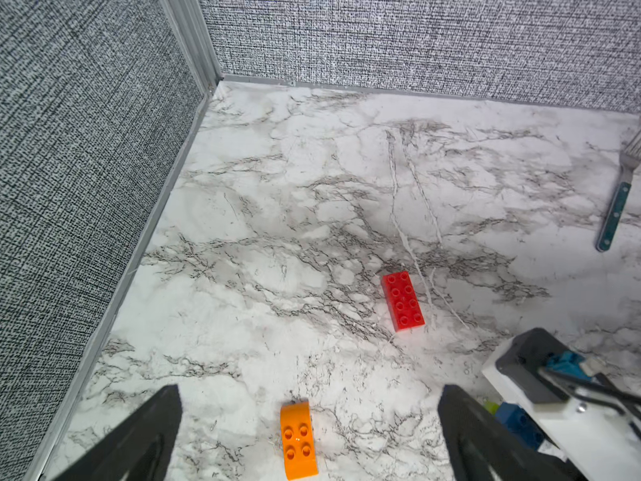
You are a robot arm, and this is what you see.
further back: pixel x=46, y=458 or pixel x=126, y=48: pixel x=126, y=48
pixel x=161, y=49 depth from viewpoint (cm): 43.6
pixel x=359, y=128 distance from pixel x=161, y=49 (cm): 35.1
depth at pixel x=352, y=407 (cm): 29.5
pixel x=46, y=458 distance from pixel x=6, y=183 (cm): 30.5
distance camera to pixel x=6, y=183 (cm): 26.8
